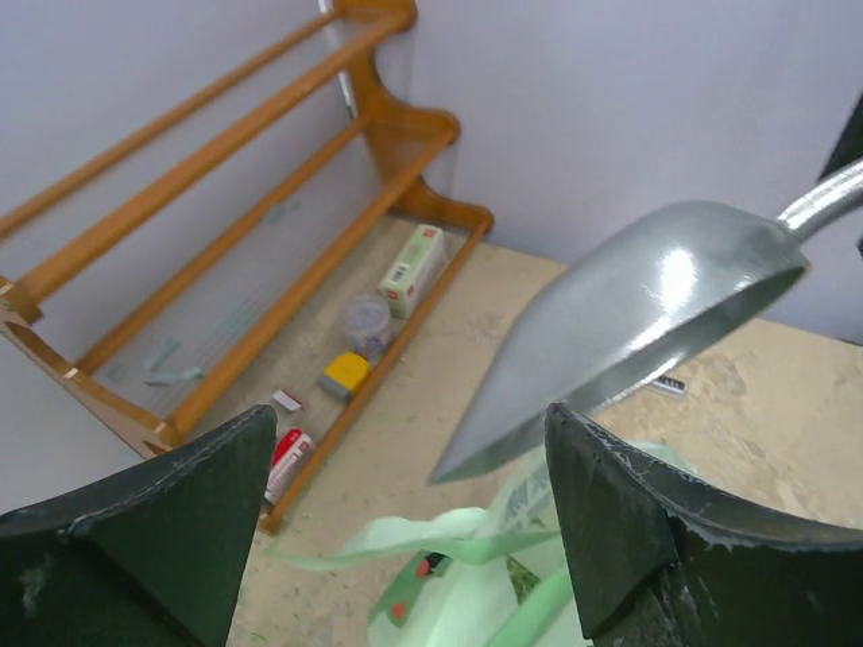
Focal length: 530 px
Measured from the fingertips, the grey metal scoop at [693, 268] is 3.5 in away.
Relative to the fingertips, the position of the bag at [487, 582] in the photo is lower.
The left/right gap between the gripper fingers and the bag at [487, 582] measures 1.1 in right.
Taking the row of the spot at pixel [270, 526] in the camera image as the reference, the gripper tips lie above it.
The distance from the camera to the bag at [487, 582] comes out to 8.8 in.
